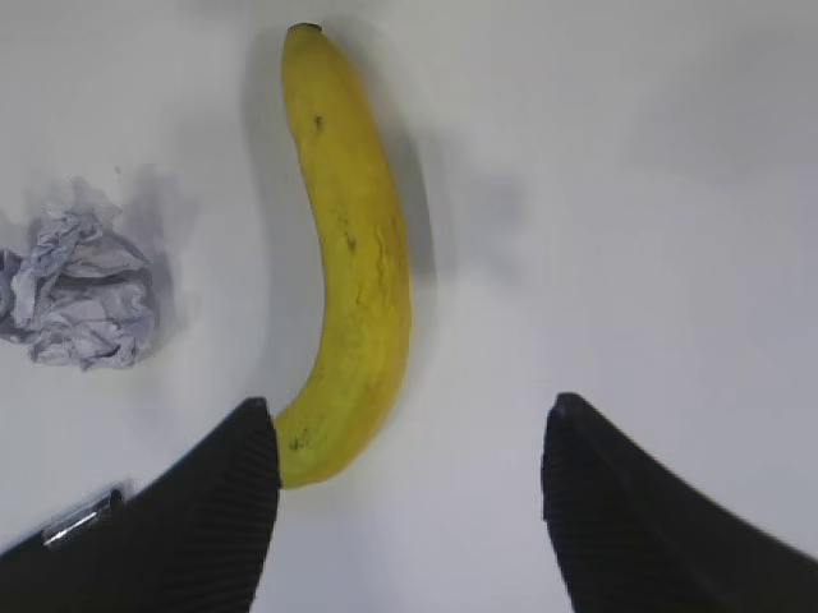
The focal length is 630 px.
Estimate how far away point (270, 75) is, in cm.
27.8
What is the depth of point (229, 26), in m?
0.279
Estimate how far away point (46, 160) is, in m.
0.283
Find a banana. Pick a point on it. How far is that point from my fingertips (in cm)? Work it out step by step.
Where the fingertips would meet: pixel (405, 413), depth ≈ 12.1 cm
Banana: pixel (345, 401), depth ≈ 23.6 cm
Ahead = object depth - fingertip depth = 23.6 - 12.1 = 11.5 cm
Right of the fingertips ≈ -2.4 cm
Down from the fingertips ≈ 2.0 cm
Total distance = √(ahead² + right² + down²) = √(11.5² + (-2.4)² + 2.0²) = 11.9 cm
